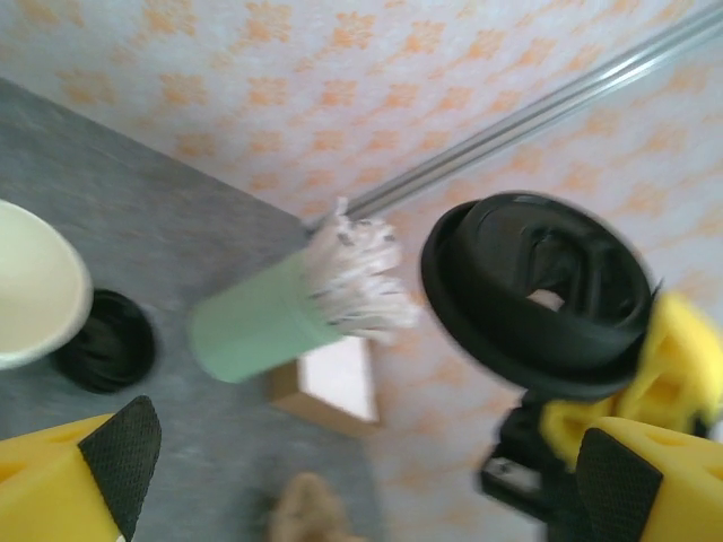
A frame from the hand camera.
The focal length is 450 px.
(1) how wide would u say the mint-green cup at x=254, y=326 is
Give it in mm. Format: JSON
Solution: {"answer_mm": 99}
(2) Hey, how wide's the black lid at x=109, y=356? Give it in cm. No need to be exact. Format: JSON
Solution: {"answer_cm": 6}
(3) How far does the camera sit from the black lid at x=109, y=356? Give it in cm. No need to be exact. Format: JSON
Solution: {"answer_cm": 38}
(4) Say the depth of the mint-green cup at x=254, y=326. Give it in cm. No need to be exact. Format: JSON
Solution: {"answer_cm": 46}
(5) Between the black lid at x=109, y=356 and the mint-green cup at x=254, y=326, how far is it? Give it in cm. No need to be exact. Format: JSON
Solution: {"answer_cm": 13}
